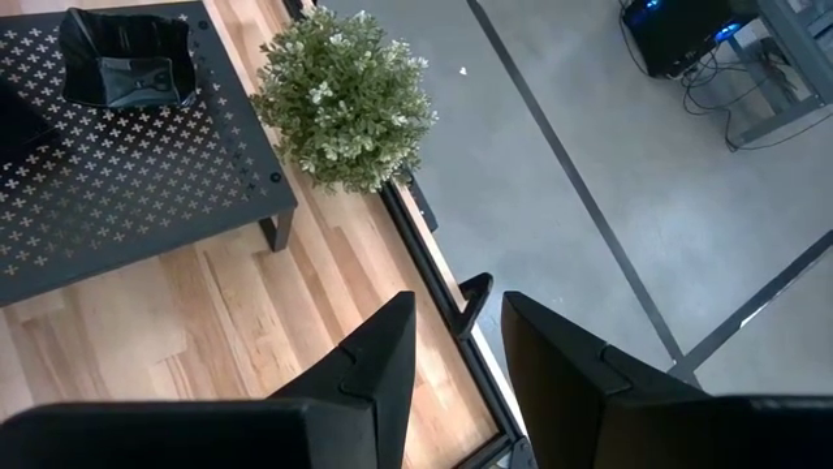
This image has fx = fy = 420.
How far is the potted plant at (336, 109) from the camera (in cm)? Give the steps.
True size ≈ 14.7 cm
Edges: (296, 162), (390, 42)
Apparent size = √((390 − 296)² + (162 − 42)²) = 152 px
Depth = focal length × true size / apparent size = 420 × 14.7 / 152 = 40.6 cm
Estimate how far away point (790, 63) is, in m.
2.180
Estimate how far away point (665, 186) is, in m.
2.162
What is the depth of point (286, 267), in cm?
50.6
